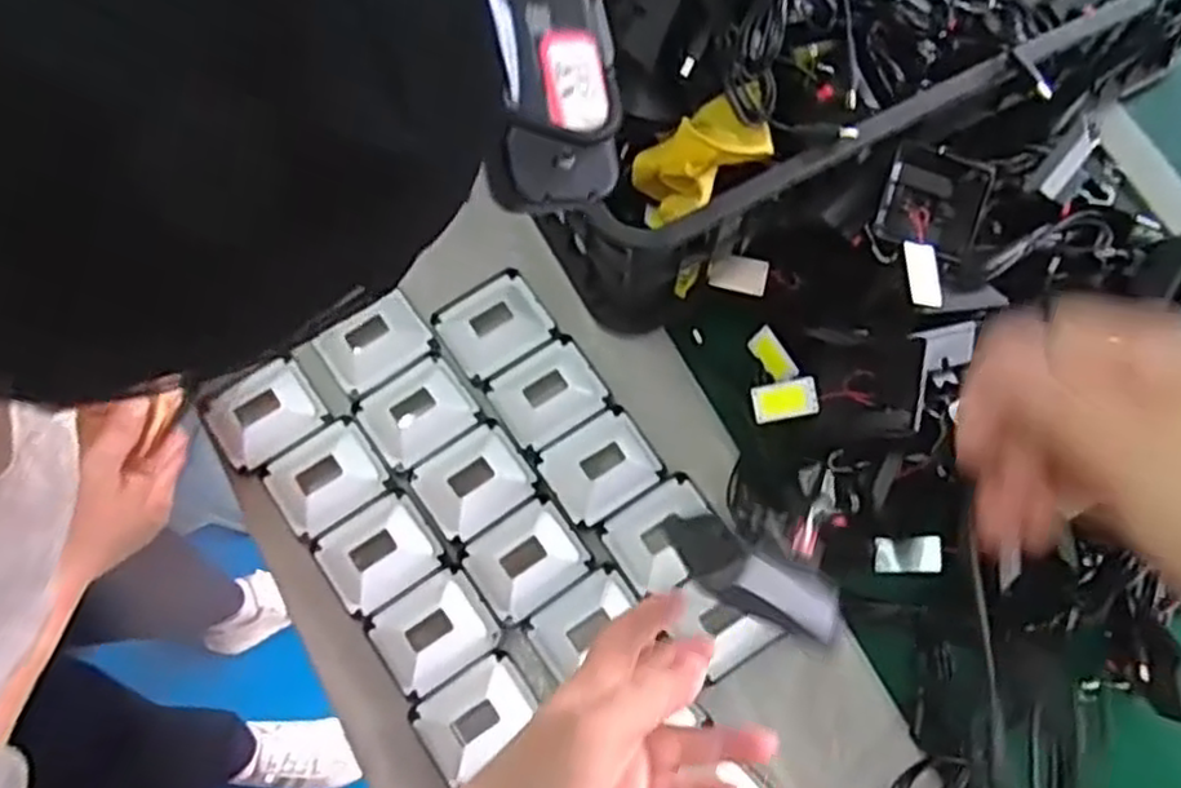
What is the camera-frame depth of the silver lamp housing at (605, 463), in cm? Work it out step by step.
Opposite edges: (554, 498), (642, 436)
Real size across the view ~ 7.9 cm
Size in pixels = sqrt((642 - 554)**2 + (498 - 436)**2) = 108 px
Focal length ~ 870 px
Depth = focal length * real size / size in pixels = 870 * 7.9 / 108 = 63.6 cm
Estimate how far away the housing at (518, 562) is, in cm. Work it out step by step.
Opposite edges: (480, 595), (571, 527)
Real size across the view ~ 7.9 cm
Size in pixels = sqrt((571 - 480)**2 + (595 - 527)**2) = 114 px
Depth = focal length * real size / size in pixels = 870 * 7.9 / 114 = 60.3 cm
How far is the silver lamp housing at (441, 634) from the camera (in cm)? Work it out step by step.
Opposite edges: (386, 664), (482, 602)
Real size across the view ~ 7.9 cm
Size in pixels = sqrt((482 - 386)**2 + (664 - 602)**2) = 114 px
Depth = focal length * real size / size in pixels = 870 * 7.9 / 114 = 60.3 cm
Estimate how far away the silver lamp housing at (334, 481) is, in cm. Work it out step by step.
Opposite edges: (279, 510), (371, 446)
Real size across the view ~ 8.0 cm
Size in pixels = sqrt((371 - 279)**2 + (510 - 446)**2) = 112 px
Depth = focal length * real size / size in pixels = 870 * 8.0 / 112 = 62.1 cm
